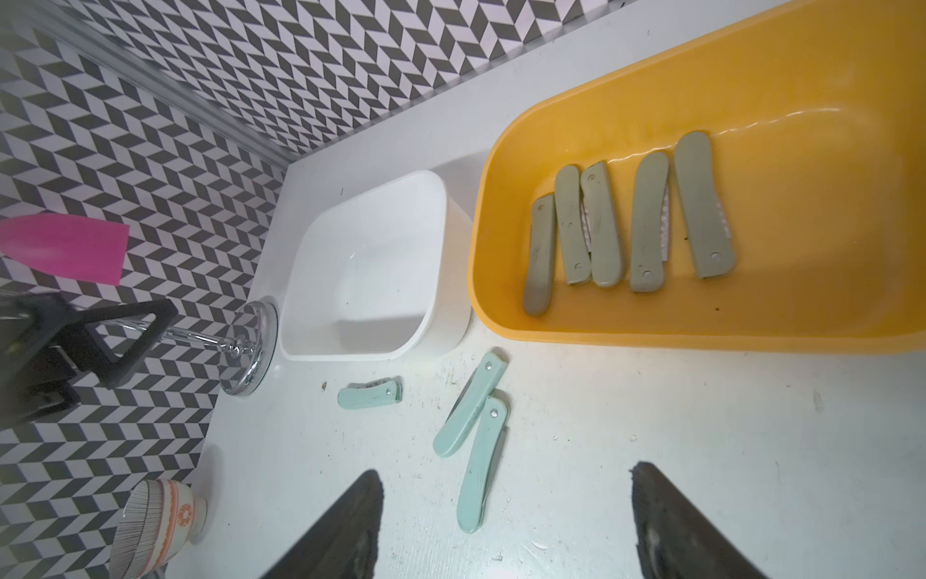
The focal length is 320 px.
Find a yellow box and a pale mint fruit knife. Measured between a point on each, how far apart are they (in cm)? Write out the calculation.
Yellow box: at (802, 87), depth ≈ 19.1 cm
Pale mint fruit knife: at (464, 413), depth ≈ 26.8 cm
Gap in the image plane ≈ 28.8 cm
Depth gap = 26.8 − 19.1 = 7.7 cm
Distance = √(gap in the image plane² + depth gap²) = √(28.8² + 7.7²) = 29.8 cm
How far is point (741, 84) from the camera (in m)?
0.195
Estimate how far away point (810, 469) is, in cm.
16.2
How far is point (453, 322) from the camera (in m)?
0.281
